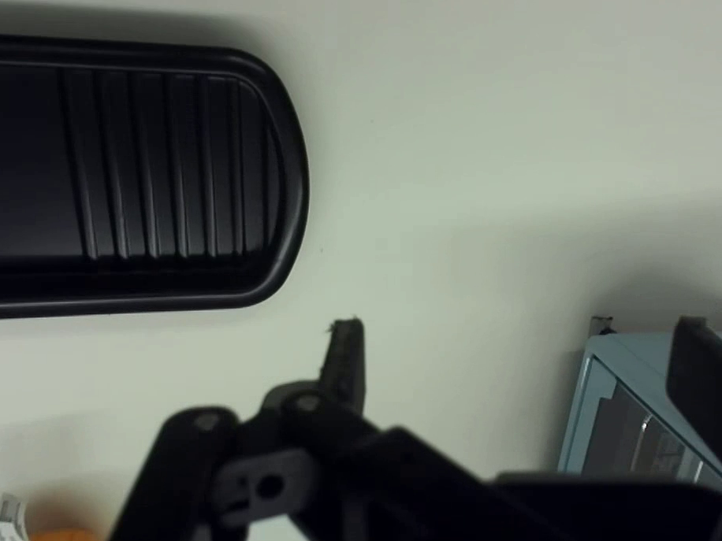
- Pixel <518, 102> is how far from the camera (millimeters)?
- 378 mm
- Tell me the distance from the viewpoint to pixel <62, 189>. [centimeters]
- 34.3 cm
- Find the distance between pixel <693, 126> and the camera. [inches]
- 16.0 in
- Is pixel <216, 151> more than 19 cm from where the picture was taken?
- yes
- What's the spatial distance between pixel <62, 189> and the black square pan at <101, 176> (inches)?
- 0.9 in
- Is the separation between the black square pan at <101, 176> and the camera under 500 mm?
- yes
